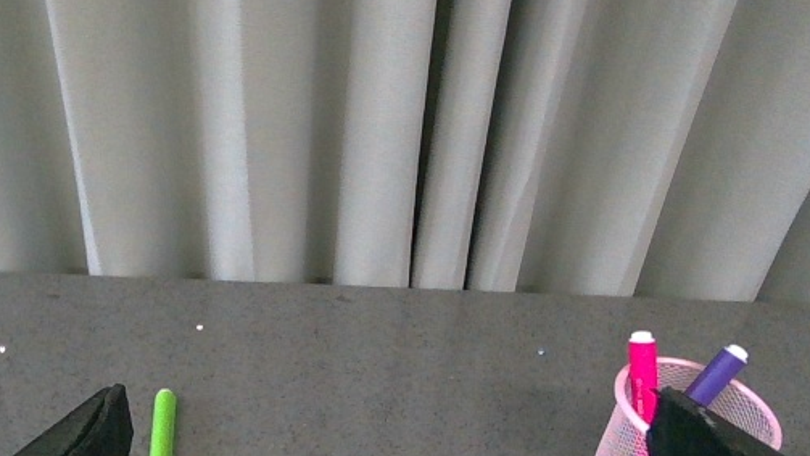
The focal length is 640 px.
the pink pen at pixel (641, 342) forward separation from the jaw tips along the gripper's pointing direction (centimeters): 21.9
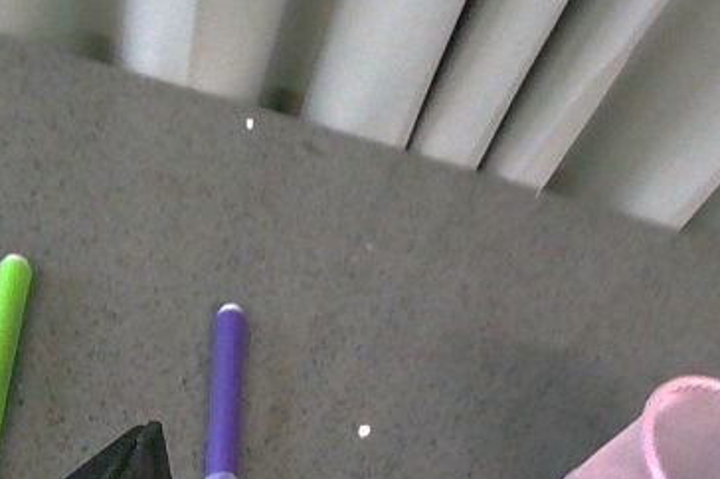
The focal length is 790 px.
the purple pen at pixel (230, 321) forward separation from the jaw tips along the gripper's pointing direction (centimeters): 27.7
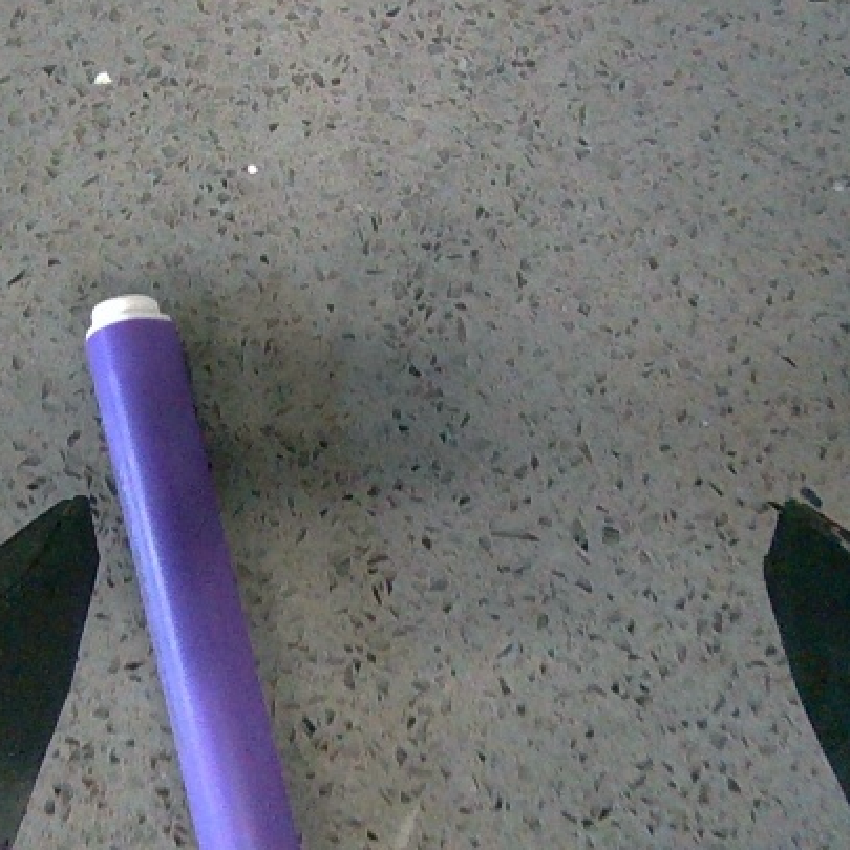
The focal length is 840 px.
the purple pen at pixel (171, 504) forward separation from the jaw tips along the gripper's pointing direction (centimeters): 3.0
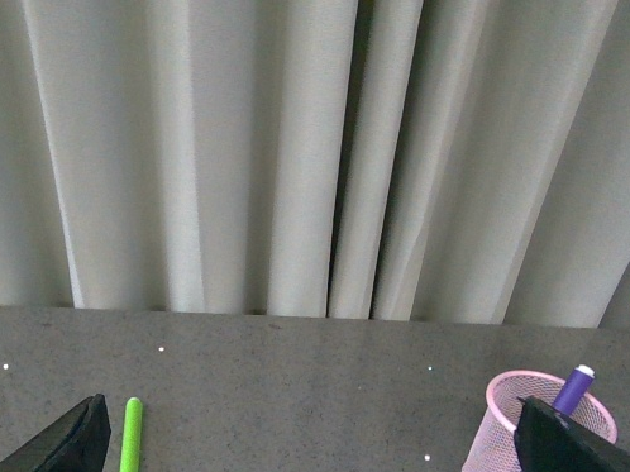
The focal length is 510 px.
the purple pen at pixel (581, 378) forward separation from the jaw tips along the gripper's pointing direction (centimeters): 23.1
